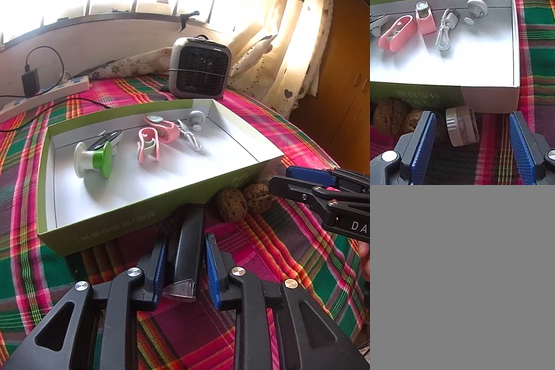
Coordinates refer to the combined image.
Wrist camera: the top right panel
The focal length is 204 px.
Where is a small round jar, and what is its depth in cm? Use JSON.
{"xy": [462, 125], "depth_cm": 12.8}
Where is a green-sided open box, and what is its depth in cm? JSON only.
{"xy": [491, 90], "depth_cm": 12.9}
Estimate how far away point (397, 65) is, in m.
0.201
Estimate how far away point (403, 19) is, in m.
0.229
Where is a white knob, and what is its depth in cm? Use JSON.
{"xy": [477, 9], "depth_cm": 22.0}
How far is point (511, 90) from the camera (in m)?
0.127
